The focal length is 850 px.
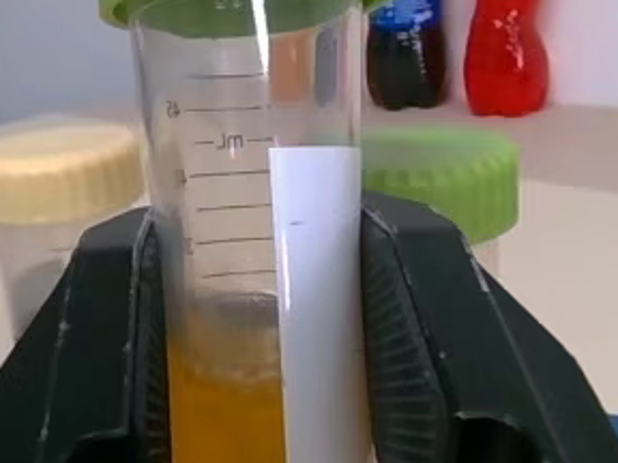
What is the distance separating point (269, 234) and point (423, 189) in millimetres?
29

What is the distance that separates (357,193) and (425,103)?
0.653 metres

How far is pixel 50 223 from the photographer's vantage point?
157 mm

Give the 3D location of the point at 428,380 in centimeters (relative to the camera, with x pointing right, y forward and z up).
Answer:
(0.9, 7.1, -1.2)

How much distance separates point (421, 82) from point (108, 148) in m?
0.592

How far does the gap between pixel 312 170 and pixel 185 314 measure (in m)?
0.020

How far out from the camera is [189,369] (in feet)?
0.299

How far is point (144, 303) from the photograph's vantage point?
0.079 meters

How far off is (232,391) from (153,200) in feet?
0.074

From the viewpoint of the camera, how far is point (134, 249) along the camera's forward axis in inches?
3.41

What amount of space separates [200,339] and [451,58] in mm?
681

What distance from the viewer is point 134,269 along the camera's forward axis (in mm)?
83

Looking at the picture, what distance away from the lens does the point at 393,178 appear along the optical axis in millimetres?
112

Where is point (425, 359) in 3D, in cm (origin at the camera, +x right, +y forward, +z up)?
(0.9, 7.3, -1.1)

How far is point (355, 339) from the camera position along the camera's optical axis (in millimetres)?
93

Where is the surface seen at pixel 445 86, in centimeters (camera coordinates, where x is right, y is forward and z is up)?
(11.3, 73.9, 12.2)

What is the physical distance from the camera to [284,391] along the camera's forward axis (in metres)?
0.089

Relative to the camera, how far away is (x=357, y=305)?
94mm
